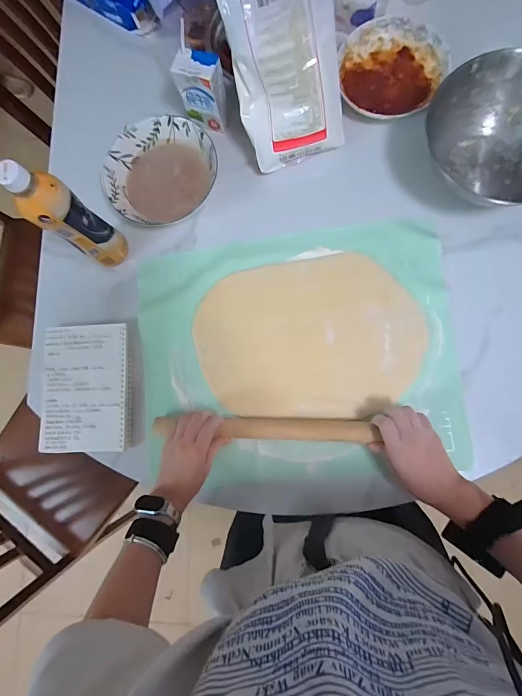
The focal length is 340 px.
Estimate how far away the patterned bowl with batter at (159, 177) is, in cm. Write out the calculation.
Edges: (101, 171), (217, 171)
True size ≈ 19.2 cm
Apparent size = 217 − 101 = 116 px
Depth = focal length × true size ÷ apparent size = 340 × 19.2 ÷ 116 = 56.3 cm
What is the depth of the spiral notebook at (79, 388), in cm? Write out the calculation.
Edges: (85, 324), (85, 453)
True size ≈ 20.4 cm
Apparent size = 453 − 324 = 129 px
Depth = focal length × true size ÷ apparent size = 340 × 20.4 ÷ 129 = 53.8 cm
